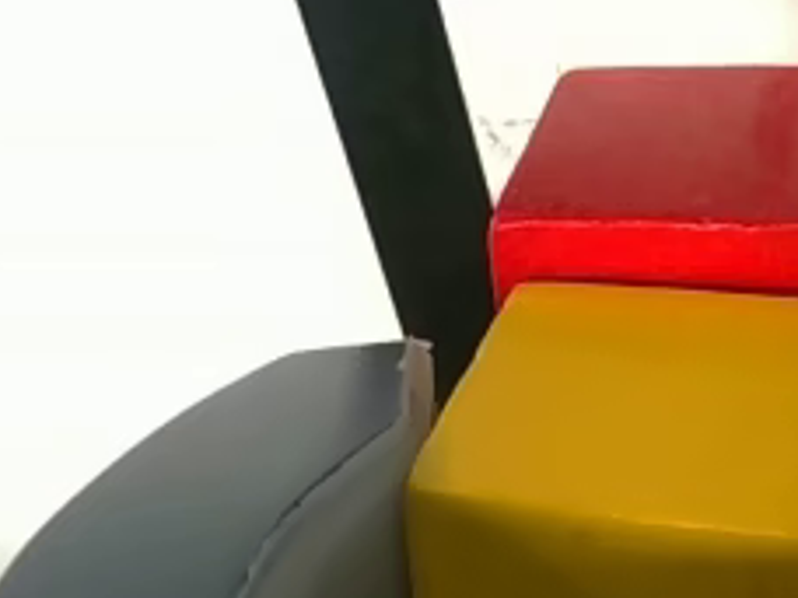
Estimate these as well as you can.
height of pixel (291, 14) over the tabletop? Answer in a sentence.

Its height is 0.0 inches.

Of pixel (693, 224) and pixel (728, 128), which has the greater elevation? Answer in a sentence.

Pixel (693, 224) is higher.

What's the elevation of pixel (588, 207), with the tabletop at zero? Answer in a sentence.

Its height is 1.5 inches.

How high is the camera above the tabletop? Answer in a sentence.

It's 6.3 inches up.

